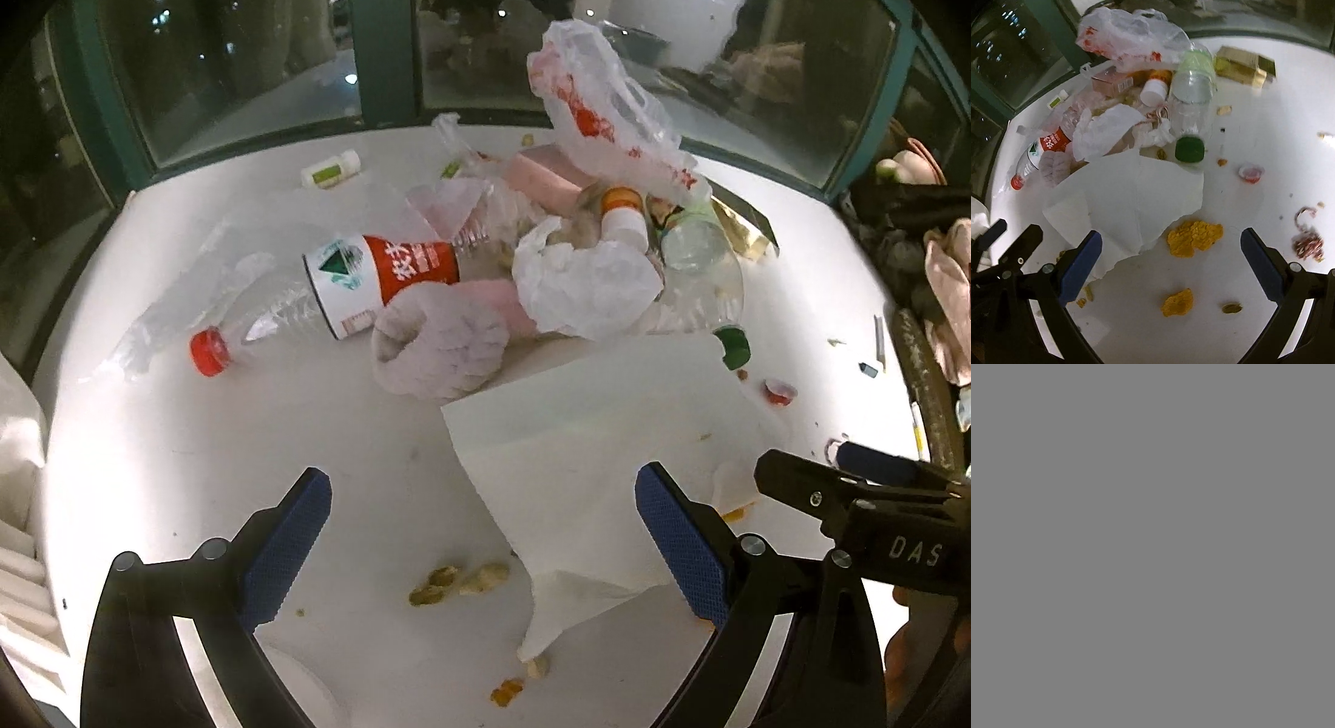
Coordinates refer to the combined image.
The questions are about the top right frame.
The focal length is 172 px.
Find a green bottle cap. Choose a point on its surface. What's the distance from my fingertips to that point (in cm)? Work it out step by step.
Where the fingertips would meet: pixel (1172, 232), depth: about 12.9 cm
Green bottle cap: pixel (1189, 150), depth: about 18.5 cm
Forward = object depth - fingertip depth = 18.5 - 12.9 = 5.6 cm
Right of the fingertips: about 2.0 cm
Down from the fingertips: about -7.5 cm
Straight-line distance = sqrt(forward^2 + right^2 + down^2) = sqrt(5.6^2 + 2.0^2 + (-7.5)^2) = 9.6 cm
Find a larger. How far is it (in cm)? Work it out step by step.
Pixel: (1193, 238)
Edge pixels: (1168, 248), (1220, 224)
Apparent size = sqrt((1220 - 1168)^2 + (248 - 224)^2) = 57 px
Real size: about 6.3 cm
Depth = focal length * real size / apparent size = 172 * 6.3 / 57 = 19.0 cm
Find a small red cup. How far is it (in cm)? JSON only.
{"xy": [1251, 172], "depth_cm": 19.2}
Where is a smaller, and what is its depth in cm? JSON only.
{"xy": [1177, 302], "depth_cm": 16.3}
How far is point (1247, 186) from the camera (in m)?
0.189
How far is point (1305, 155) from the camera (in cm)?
17.9
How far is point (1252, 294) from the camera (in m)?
0.146
